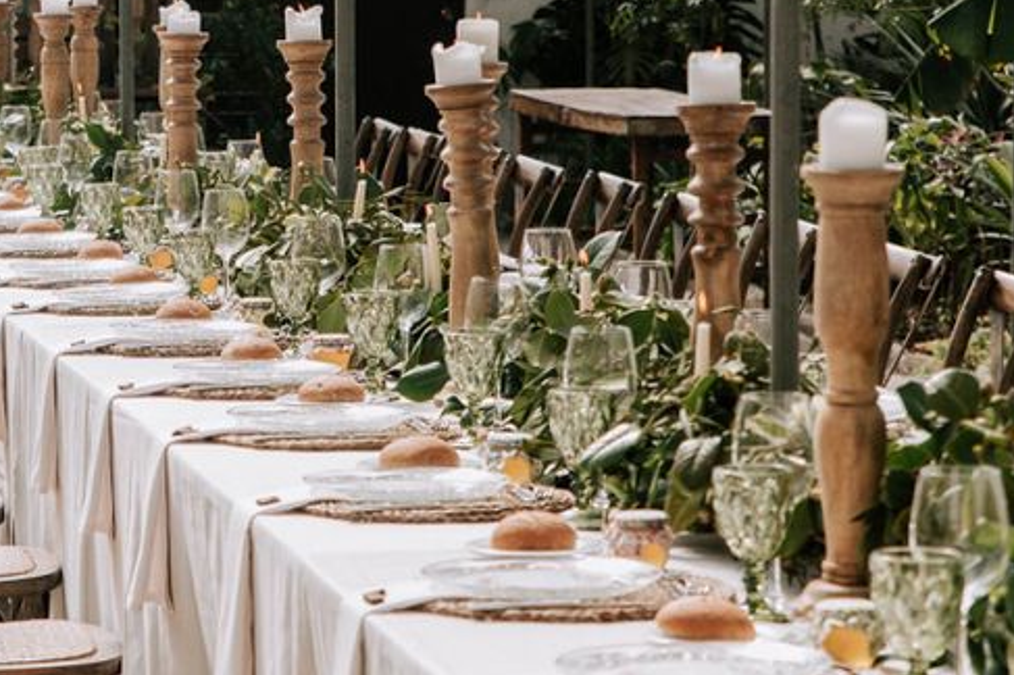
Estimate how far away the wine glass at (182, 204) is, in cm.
615.2
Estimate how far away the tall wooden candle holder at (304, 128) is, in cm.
610.5
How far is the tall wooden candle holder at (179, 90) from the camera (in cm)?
712.9
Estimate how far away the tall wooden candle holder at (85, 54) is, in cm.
889.8
